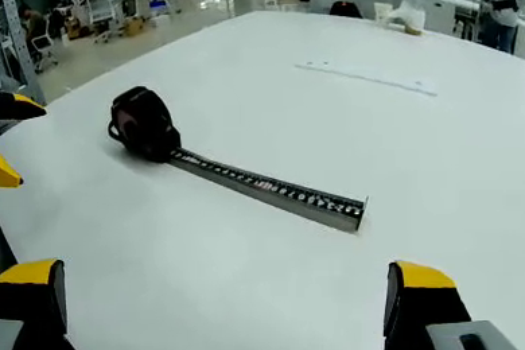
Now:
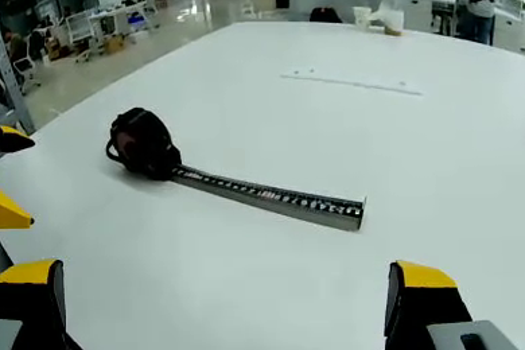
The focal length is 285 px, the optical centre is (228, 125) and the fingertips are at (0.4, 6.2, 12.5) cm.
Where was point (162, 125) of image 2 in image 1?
[162, 105]
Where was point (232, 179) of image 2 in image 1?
[229, 166]
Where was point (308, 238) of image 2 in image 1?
[306, 235]
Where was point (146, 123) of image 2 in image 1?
[146, 102]
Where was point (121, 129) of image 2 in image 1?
[122, 107]
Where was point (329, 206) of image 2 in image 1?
[327, 203]
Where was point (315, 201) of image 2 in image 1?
[313, 196]
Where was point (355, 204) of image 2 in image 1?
[356, 203]
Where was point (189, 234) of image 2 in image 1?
[180, 220]
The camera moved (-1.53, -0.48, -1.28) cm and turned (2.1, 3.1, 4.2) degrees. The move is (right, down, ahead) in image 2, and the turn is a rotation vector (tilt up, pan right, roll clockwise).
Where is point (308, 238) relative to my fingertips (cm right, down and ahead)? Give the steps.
In image 1: (306, 235)
Lens distortion: too large to triangulate
Estimated depth ≈ 24.7 cm
Right of the camera ≈ 7.6 cm
Down from the camera ≈ 10.7 cm
From the fingertips = (right, down, depth) - fingertips = (7.6, 10.7, 24.7) - (0.4, 6.2, 12.5) = (7.2, 4.5, 12.2) cm
Between the fingers? no
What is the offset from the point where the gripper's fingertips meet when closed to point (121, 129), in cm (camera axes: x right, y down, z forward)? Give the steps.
In image 1: (122, 107)
Lens distortion: small
Corrected for the turn = (122, 107) rotated by (-2.1, -3.1, -4.2) degrees = (104, 126)
Disparity in x = 104 - 121 = -17 px
Pixels from centre = 104 - 228 = -124 px
Depth = (focal length * move right - pixels from centre * move ahead) / disparity = (285 * (-1.53) - (-124) * (-1.28)) / (-17) = (-436.05 - 158.72) / (-17) = -594.77 / (-17) = 35.0 cm
Right of the camera ≈ -13.8 cm
Down from the camera ≈ 0.6 cm
From the fingertips = (right, down, depth) - fingertips = (-13.8, 0.6, 35.0) - (0.4, 6.2, 12.5) = (-14.2, -5.6, 22.5) cm
Between the fingers? no
